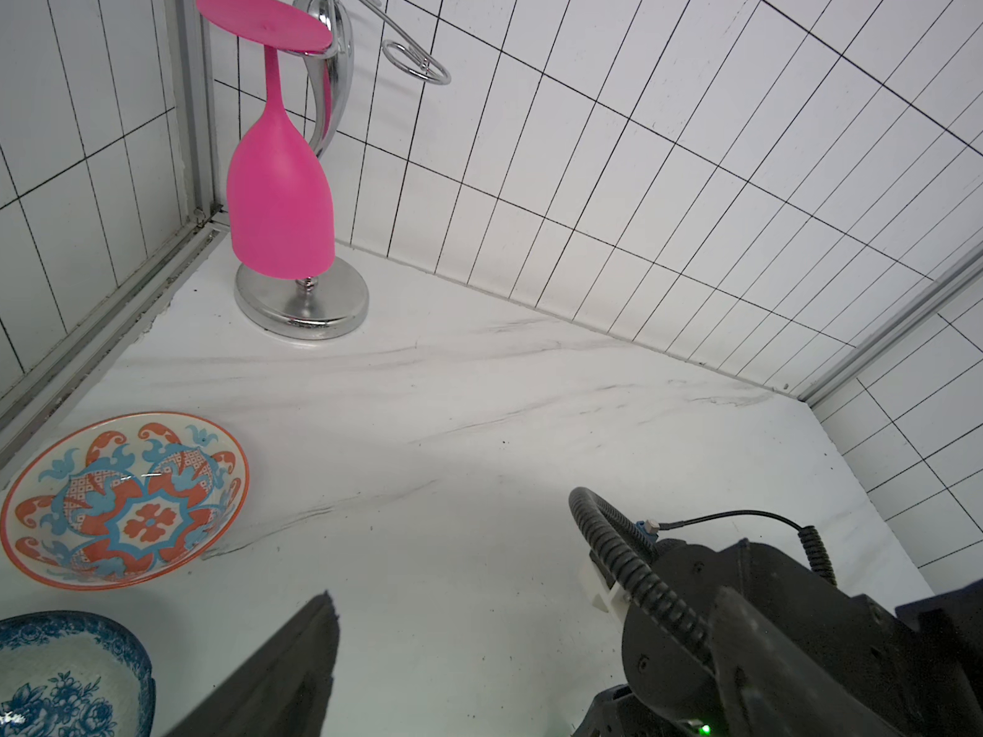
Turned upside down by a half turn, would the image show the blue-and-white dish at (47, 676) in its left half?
no
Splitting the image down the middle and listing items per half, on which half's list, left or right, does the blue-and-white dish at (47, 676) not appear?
right
